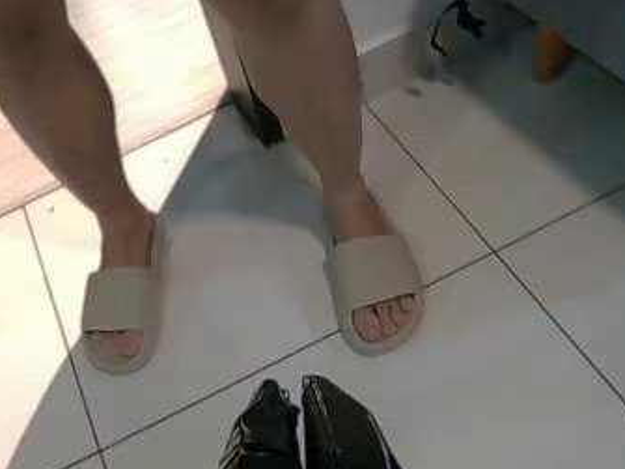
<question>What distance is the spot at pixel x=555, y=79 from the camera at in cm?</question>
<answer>108.4 centimetres</answer>
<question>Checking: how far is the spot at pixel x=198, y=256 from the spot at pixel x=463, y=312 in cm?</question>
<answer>34.6 centimetres</answer>
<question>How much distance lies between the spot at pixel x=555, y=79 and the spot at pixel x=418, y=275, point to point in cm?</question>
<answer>36.9 centimetres</answer>
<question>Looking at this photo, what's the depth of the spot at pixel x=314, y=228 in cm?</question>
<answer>99.2 centimetres</answer>
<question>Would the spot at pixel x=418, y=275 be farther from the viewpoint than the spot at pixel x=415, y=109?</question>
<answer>no</answer>
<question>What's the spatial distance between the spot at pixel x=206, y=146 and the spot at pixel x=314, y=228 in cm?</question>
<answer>23.8 centimetres</answer>
